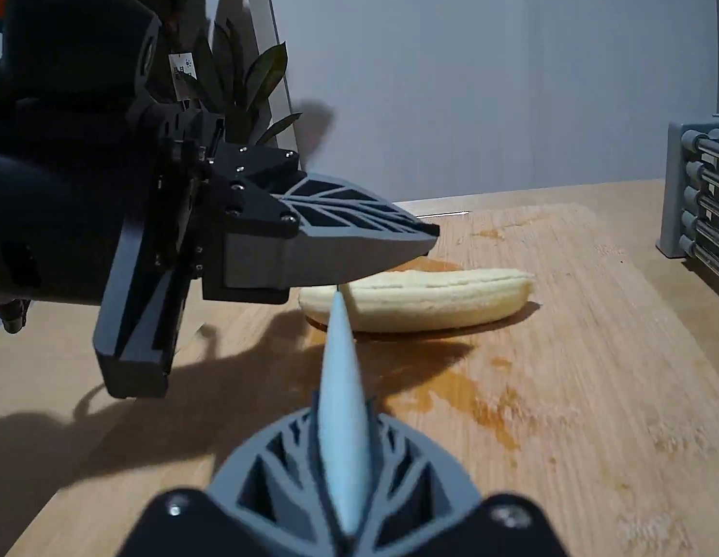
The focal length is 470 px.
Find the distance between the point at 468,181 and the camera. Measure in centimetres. 161.4 cm
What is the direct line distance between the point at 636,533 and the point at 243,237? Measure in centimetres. 14.8 cm
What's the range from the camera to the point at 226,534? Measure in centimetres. 6.8 cm
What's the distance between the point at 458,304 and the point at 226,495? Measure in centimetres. 16.3 cm
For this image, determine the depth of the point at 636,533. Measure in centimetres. 12.3 cm
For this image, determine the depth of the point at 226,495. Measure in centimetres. 7.9 cm
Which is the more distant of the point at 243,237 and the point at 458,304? The point at 458,304
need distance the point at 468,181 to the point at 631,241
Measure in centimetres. 132.1 cm
